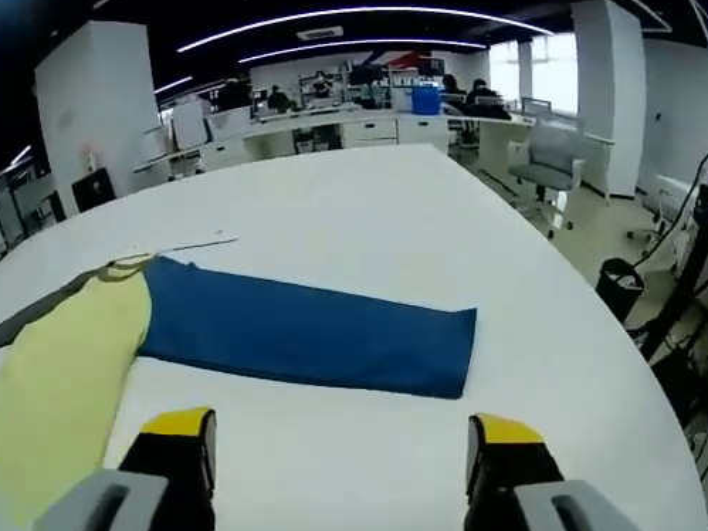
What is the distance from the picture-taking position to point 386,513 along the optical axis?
0.376 feet

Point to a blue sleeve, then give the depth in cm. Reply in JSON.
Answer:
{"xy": [307, 327], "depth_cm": 26.0}

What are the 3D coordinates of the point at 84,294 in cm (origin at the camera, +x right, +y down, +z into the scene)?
(-40.5, 4.1, 31.2)

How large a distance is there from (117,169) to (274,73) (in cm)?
426.7

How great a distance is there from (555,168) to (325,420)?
246.3 centimetres

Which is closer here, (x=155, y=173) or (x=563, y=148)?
(x=563, y=148)

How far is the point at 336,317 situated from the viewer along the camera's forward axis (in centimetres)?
26.9

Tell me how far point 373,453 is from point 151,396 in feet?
0.620

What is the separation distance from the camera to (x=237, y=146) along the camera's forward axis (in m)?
2.063

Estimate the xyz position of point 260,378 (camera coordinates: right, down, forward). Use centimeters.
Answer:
(-7.2, 8.8, 21.4)

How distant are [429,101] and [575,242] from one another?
5.119ft

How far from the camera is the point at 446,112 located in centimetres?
213.5

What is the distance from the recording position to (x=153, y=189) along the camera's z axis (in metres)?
0.857

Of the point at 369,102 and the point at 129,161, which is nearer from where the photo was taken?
the point at 129,161

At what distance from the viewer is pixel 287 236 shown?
0.418 meters

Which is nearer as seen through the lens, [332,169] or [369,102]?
[332,169]

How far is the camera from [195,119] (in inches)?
77.40

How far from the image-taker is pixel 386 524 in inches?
4.28
